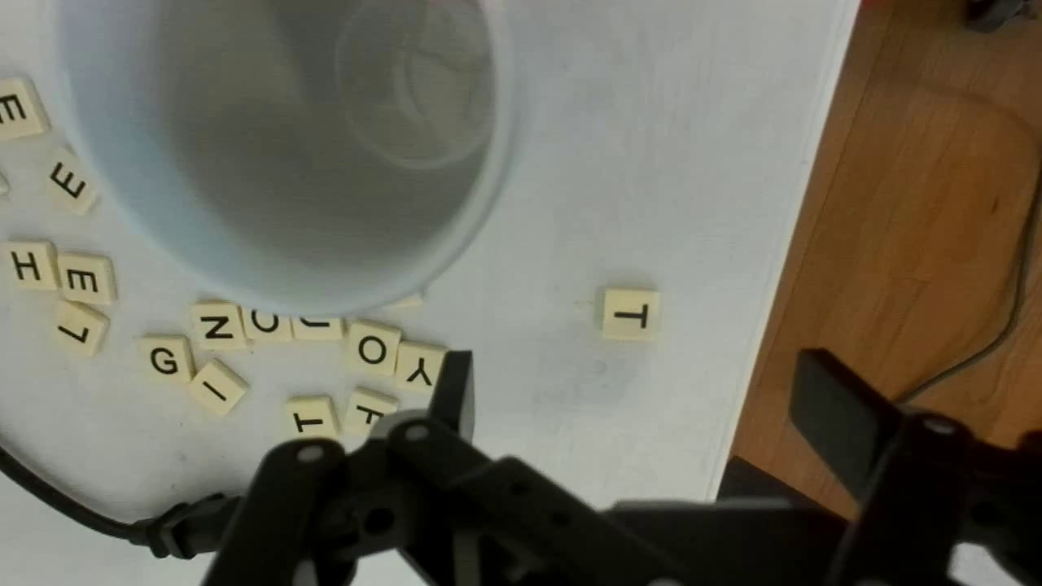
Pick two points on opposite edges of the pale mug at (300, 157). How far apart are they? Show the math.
True size ≈ 7.7 cm
Endpoints: (84, 157), (509, 157)
Apparent size = 509 - 84 = 425 px
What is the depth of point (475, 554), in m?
0.097
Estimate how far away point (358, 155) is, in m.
0.189
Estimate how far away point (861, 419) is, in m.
0.128
